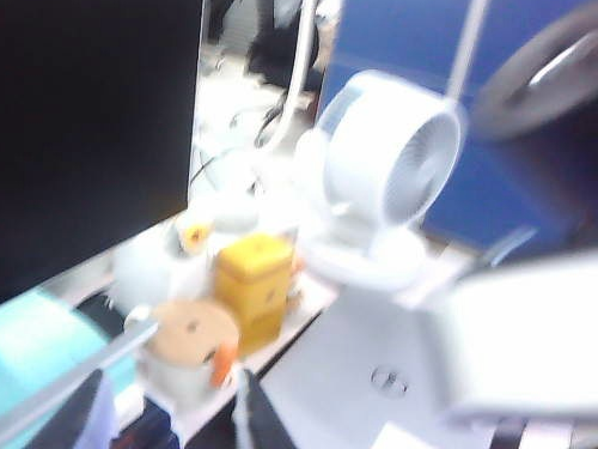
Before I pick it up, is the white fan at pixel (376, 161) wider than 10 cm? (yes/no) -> yes
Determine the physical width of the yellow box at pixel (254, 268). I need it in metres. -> 0.091 m
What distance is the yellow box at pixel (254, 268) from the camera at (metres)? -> 0.627 m
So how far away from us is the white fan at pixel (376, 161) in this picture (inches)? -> 29.4 in
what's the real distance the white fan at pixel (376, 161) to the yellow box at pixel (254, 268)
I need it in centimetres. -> 24.6 cm
